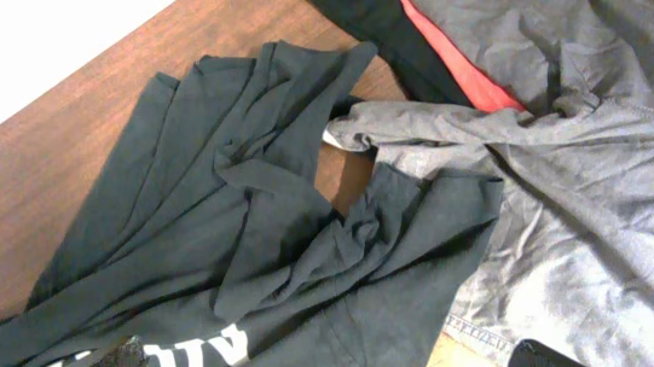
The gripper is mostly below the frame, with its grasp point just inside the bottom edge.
> The light grey garment near [596, 181]: how far in front of the fingers, along the direction the hand points? Round it.
9 in.
> how far left or right do the fingers have to go to be in line with the light grey garment near [596, 181]
Round it.
Right: 8 in.
> Along the approach direction, how far is the red scrap near [457, 67] past the fingertips? Round it.
13 in.
> How much up-down offset separates the red scrap near [457, 67] from the TCP's approach line in the tool frame? Round it.
Up: 2 in.
> quick check: the red scrap near [457, 67] left or right of the tool tip
Right.
